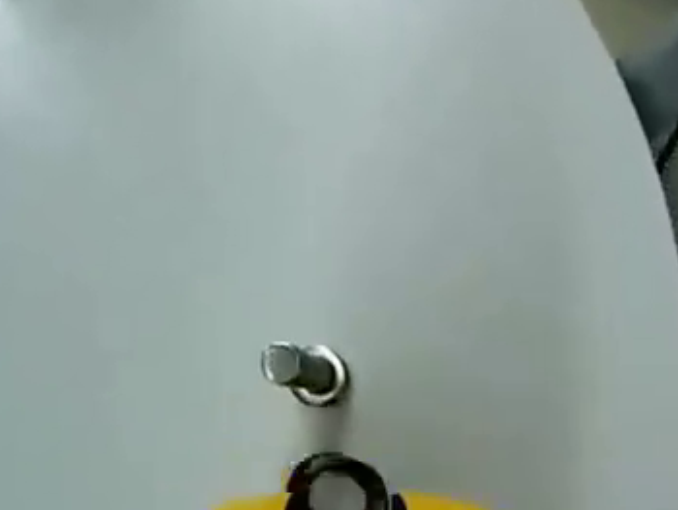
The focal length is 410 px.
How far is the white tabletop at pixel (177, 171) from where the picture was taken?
0.184 m.

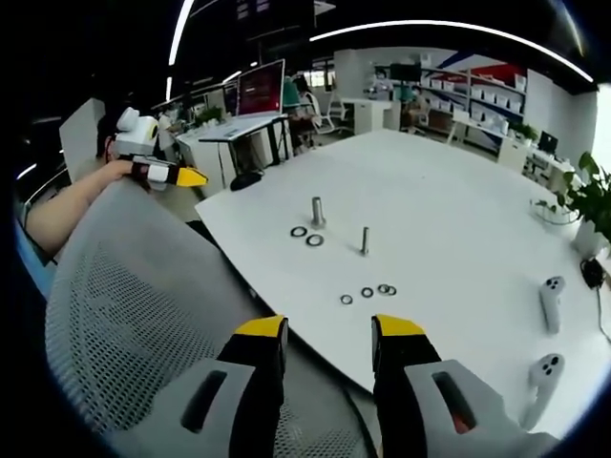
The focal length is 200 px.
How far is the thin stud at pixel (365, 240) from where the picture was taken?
0.345 m.

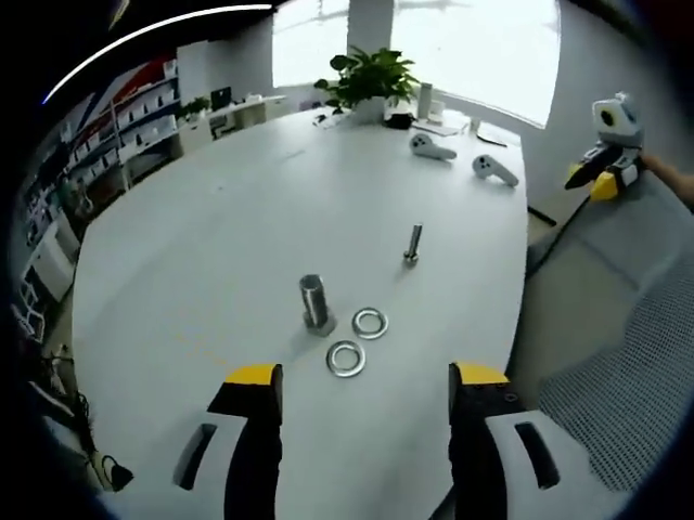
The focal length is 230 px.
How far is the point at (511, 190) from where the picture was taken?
0.473 m.

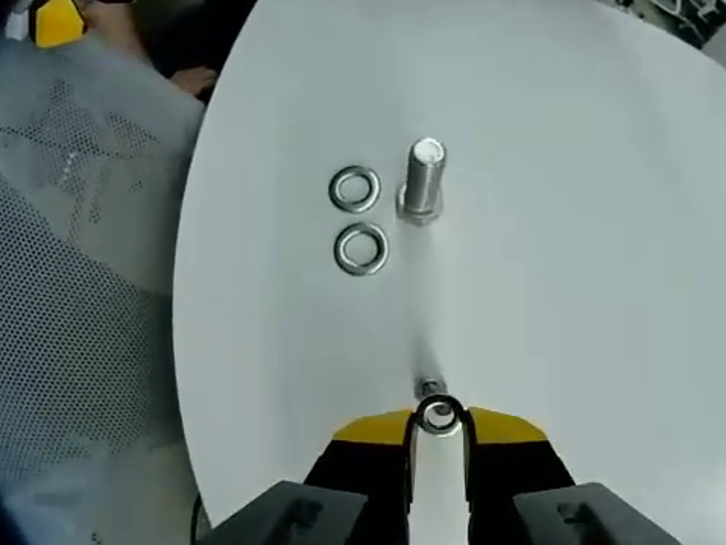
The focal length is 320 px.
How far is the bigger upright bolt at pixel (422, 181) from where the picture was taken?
0.171 m.

